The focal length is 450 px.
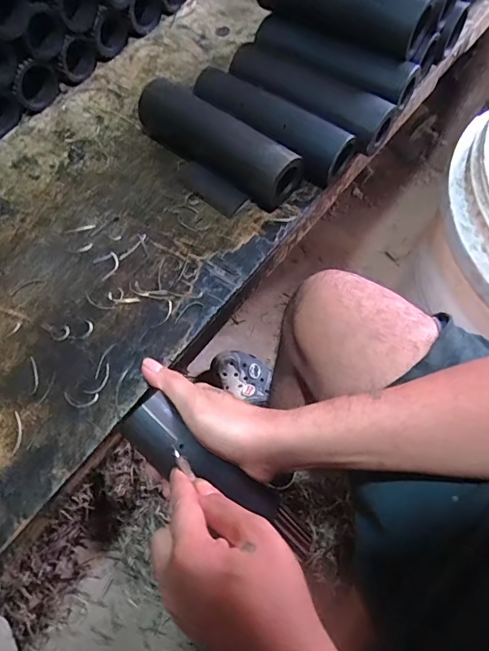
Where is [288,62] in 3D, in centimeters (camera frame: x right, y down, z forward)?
(4.7, -28.1, 48.7)

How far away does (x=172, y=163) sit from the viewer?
48.3 cm

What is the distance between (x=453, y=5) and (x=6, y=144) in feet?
1.62

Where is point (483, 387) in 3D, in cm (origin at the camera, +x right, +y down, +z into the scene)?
(17.4, 4.6, 33.2)

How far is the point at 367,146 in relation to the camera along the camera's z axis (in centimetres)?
45.5

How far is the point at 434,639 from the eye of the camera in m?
0.32

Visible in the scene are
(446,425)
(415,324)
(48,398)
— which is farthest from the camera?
(415,324)

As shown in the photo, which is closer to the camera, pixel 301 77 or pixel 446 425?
pixel 446 425

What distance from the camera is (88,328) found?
15.87 inches

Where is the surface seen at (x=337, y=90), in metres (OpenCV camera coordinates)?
(0.094, -0.238, 0.463)

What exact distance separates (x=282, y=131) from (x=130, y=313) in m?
0.23

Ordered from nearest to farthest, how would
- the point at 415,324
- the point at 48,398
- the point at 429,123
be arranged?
the point at 48,398 < the point at 415,324 < the point at 429,123

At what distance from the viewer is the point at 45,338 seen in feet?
1.31

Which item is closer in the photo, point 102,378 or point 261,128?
point 102,378

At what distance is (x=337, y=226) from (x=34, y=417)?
0.84 metres

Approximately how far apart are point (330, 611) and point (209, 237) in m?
0.57

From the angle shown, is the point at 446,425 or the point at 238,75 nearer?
the point at 446,425

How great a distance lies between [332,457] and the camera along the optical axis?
350 mm

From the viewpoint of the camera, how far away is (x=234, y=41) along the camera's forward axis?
0.56m

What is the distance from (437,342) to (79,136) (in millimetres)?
435

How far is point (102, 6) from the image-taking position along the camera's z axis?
51.1 cm

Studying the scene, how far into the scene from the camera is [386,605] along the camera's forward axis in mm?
337

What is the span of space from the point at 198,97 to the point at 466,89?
2.296 feet
